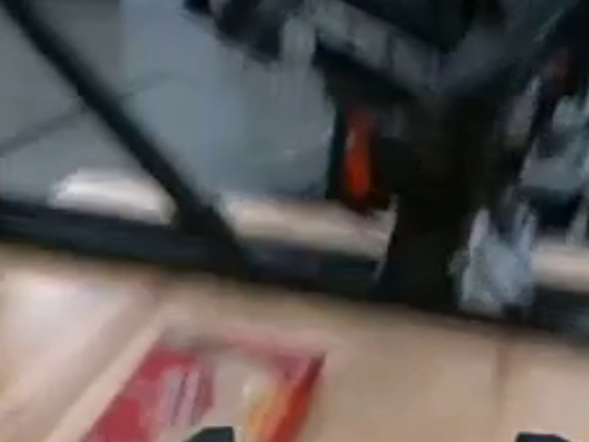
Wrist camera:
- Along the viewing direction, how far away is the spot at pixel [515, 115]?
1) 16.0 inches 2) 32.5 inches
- 1
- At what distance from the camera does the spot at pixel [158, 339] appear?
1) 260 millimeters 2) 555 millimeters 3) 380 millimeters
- 2
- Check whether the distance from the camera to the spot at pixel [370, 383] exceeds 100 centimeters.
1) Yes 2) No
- 2
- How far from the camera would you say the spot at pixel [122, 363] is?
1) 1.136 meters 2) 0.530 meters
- 2
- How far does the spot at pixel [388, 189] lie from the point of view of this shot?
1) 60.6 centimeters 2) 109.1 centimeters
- 1
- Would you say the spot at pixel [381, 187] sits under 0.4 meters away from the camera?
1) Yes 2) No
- 2
